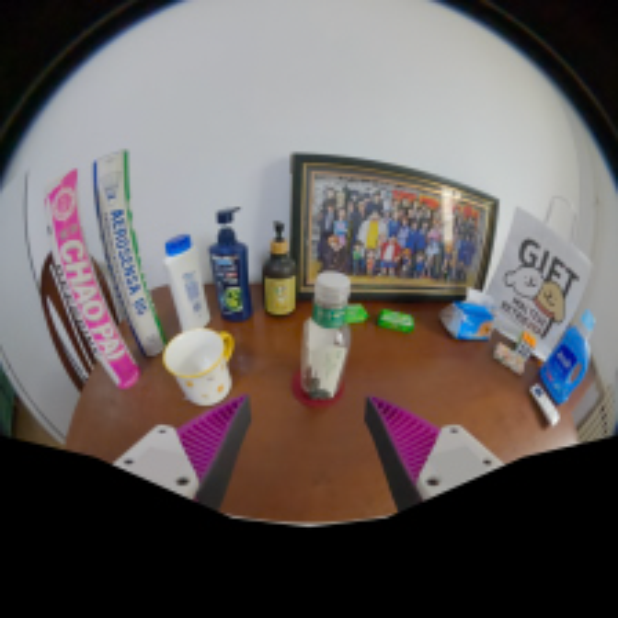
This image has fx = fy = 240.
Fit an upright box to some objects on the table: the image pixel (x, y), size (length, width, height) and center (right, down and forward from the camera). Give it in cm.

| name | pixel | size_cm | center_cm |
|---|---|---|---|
| white mug | [197, 360] | [16.4, 10.2, 8.9] | [-15.7, 7.9, 36.8] |

